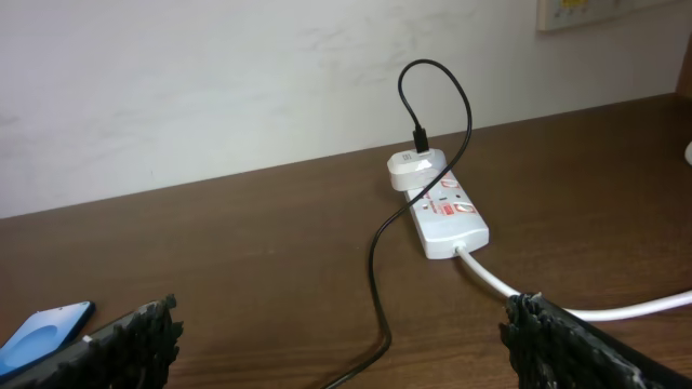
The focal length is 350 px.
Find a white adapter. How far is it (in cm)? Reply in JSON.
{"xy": [416, 168], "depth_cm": 41.2}
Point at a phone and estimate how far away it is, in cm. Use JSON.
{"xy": [51, 327], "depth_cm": 36.0}
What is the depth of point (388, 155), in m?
0.58
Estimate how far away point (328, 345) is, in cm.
28.6
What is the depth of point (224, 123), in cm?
59.4
